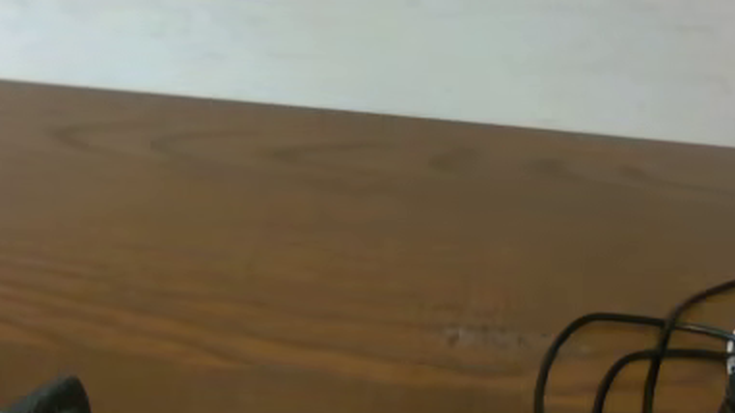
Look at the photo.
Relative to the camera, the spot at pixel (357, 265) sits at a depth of 0.406 m.
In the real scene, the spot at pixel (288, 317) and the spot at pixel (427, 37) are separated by 0.311 m, point to point.
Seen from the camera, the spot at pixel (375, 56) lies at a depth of 0.577 m.
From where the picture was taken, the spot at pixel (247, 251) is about 0.414 m away.
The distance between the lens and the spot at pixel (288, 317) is 0.362 m.
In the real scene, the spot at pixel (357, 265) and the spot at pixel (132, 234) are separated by 0.154 m, point to point.
